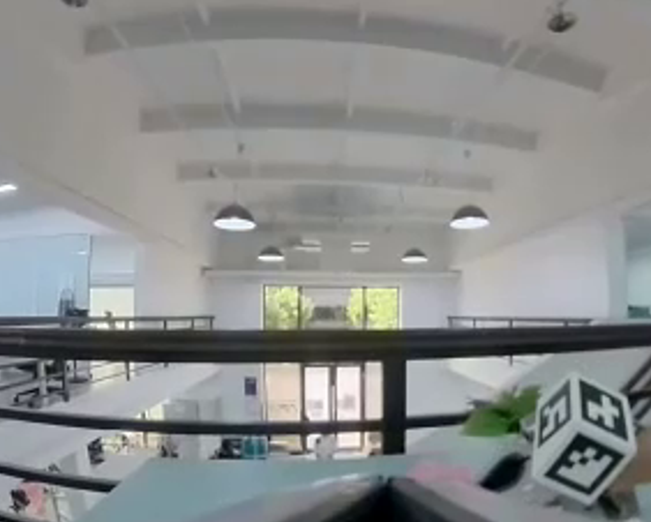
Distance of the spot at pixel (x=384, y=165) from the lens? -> About 5.9 meters.
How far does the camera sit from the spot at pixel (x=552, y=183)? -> About 4.5 meters.
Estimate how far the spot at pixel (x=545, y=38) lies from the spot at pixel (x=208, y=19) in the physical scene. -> About 3.3 meters.
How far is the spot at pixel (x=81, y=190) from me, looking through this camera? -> About 3.7 meters.
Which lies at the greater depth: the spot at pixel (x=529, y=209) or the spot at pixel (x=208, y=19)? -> The spot at pixel (x=529, y=209).
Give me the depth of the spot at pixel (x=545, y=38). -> About 2.8 meters.
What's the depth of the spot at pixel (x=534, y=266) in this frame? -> About 4.8 meters.
